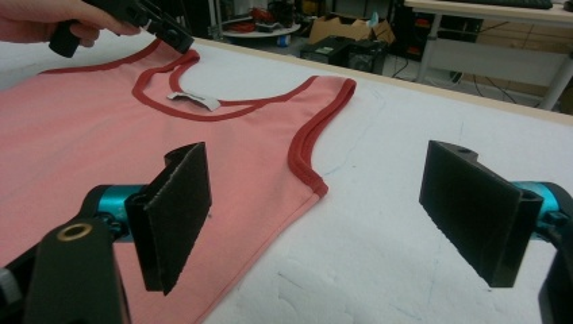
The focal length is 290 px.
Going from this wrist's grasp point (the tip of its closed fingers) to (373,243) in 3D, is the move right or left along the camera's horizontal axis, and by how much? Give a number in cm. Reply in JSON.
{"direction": "right", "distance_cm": 3.8}

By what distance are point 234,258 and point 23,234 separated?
0.374 feet

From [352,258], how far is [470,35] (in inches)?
88.01

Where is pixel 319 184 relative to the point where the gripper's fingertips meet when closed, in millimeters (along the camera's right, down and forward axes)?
(12, 8, 71)

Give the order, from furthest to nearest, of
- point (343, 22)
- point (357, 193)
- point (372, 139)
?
point (343, 22) → point (372, 139) → point (357, 193)

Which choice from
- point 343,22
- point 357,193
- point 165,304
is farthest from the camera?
point 343,22

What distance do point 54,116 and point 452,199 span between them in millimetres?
315

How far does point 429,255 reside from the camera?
0.498 feet

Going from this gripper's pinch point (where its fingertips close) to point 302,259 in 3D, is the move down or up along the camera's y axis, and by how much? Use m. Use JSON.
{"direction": "down", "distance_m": 0.043}

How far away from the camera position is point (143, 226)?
0.214ft

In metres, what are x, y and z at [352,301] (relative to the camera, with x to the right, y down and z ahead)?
(0.030, 0.063, 0.132)

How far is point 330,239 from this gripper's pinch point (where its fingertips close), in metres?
0.06

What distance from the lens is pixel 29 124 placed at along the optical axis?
25.0 cm

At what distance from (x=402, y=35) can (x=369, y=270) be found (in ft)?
8.25

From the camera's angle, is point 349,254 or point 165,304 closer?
point 165,304

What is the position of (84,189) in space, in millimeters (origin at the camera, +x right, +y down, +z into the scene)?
(-126, 18, 182)

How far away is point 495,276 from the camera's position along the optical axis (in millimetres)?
75

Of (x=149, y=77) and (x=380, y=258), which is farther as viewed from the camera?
(x=149, y=77)

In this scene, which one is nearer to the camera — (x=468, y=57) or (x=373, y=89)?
(x=373, y=89)

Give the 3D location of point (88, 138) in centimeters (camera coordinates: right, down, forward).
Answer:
(-15.8, -1.9, 23.4)

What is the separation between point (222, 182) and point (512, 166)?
8.27 inches

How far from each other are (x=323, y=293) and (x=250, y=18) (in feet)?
8.08

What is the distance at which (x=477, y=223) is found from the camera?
3.17 inches

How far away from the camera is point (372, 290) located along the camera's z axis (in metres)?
0.14

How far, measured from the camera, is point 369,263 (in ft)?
0.48

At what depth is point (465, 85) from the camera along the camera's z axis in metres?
1.93

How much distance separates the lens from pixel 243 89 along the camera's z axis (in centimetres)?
31.5
